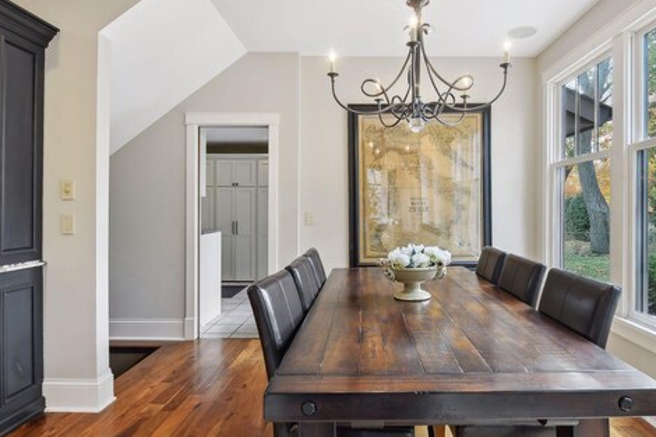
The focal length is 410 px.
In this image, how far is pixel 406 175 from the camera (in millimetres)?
3760

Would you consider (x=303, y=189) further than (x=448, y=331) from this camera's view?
Yes

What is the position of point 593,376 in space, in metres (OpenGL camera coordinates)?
(0.73, -0.43, -1.07)

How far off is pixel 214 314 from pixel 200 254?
0.88 m

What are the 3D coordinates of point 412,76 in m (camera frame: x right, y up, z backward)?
(0.42, 0.70, -1.98)

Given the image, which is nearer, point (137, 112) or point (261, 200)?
point (137, 112)

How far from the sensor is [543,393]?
3.35ft

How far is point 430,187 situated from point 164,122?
247 centimetres

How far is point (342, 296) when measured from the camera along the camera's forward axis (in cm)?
210

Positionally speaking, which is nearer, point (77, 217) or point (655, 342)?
point (655, 342)

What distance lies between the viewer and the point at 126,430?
7.85 feet

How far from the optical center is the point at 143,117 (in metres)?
3.70

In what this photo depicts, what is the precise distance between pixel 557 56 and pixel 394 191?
5.80 feet

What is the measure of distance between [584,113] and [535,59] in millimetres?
911

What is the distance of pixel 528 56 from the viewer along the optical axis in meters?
3.64

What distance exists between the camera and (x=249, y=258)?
6.36 meters

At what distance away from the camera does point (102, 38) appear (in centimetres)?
264

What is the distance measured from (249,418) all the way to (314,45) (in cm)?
286

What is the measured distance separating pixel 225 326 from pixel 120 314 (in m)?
0.93

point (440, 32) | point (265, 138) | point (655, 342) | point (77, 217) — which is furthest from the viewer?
point (265, 138)

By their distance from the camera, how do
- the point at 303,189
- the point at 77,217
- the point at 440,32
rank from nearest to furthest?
the point at 77,217
the point at 440,32
the point at 303,189

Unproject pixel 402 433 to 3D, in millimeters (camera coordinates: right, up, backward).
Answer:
(256, -724, -1395)

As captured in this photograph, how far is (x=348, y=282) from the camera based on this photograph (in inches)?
96.6
